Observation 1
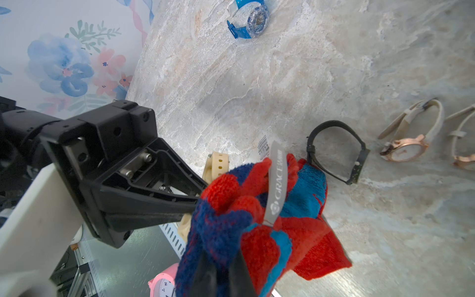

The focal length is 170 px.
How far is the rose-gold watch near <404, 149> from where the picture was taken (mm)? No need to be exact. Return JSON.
{"answer_mm": 178}

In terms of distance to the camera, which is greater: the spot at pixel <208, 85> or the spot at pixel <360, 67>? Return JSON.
{"answer": "spot at pixel <208, 85>"}

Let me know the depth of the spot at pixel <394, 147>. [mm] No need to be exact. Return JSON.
{"answer_mm": 178}

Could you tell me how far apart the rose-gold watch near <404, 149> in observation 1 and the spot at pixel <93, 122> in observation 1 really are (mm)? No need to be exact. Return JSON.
{"answer_mm": 285}

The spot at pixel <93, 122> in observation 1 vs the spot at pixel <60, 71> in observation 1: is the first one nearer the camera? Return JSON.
{"answer": true}

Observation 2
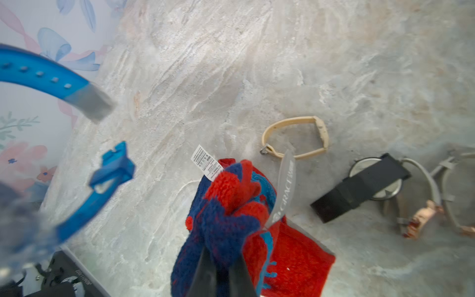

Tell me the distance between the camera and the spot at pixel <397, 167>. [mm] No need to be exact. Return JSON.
{"answer_mm": 155}

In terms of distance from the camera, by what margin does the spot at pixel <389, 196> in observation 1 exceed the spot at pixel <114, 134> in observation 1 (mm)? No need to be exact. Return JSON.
{"answer_mm": 73}

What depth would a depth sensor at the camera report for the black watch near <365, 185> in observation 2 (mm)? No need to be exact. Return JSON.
{"answer_mm": 147}

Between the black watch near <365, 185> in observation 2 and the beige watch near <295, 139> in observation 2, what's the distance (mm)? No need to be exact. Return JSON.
{"answer_mm": 87}

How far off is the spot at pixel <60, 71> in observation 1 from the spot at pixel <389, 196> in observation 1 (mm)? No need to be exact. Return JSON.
{"answer_mm": 752}

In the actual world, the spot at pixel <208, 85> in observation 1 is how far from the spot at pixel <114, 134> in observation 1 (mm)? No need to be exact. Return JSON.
{"answer_mm": 267}

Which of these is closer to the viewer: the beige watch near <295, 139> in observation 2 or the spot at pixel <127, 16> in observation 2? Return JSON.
{"answer": "beige watch near <295, 139> in observation 2"}

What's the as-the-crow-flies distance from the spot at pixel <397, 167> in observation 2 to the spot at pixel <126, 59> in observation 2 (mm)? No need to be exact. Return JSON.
{"answer_mm": 528}

